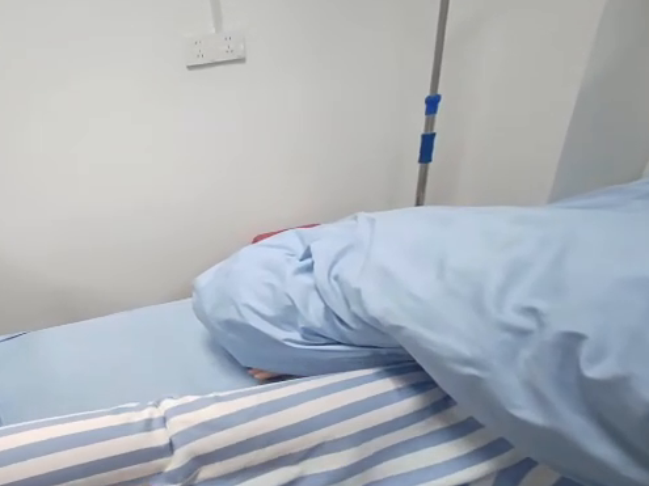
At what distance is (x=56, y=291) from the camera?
3.192 ft

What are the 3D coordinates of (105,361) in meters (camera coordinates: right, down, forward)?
(-0.372, 0.278, 0.630)

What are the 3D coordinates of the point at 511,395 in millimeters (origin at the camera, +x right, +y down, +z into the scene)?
(125, 146, 349)

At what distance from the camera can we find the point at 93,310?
1.01 m

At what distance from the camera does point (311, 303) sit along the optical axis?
520 mm

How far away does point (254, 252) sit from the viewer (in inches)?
24.51

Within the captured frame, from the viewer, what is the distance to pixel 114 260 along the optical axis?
104.3 centimetres

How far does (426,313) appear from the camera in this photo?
40.4 centimetres

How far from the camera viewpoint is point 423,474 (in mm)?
392

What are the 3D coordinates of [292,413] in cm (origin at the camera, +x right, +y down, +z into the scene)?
(-2.4, 20.4, 36.7)

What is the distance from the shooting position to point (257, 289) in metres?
0.56

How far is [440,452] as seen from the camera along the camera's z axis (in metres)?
0.41
